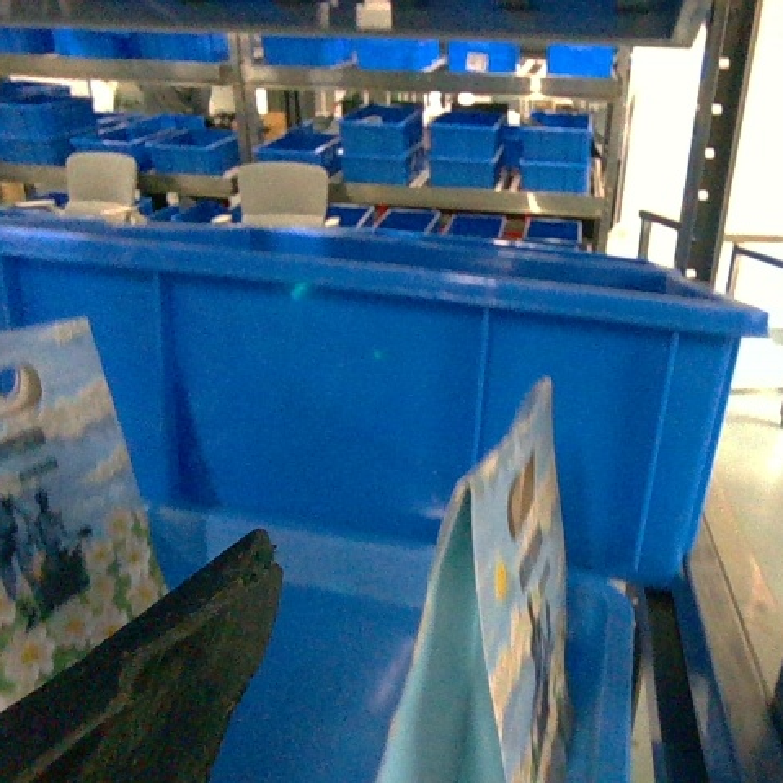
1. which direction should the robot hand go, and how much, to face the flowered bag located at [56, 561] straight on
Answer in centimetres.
Left by 20.9 centimeters / down by 14.2 centimeters.
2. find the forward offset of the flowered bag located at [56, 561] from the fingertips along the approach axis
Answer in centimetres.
14.3 centimeters.
